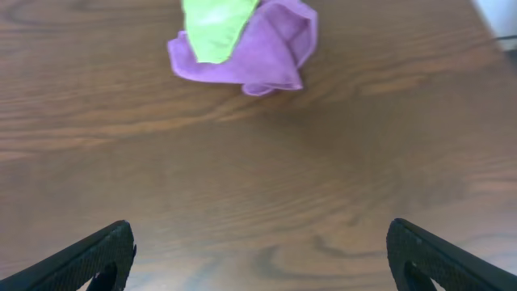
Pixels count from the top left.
In the plane normal to the approach direction, the tool must move to align with the purple cloth at (273, 49) by 21 millimeters right and 40 millimeters up.
In the plane normal to the approach direction, the tool must move to align with the yellow-green cloth at (216, 17) by 62 millimeters left and 81 millimeters up.
The remaining forward travel before the fingers are even with the purple cloth at (273, 49) is 304 millimeters.
The yellow-green cloth at (216, 17) appears at a camera distance of 389 millimeters.
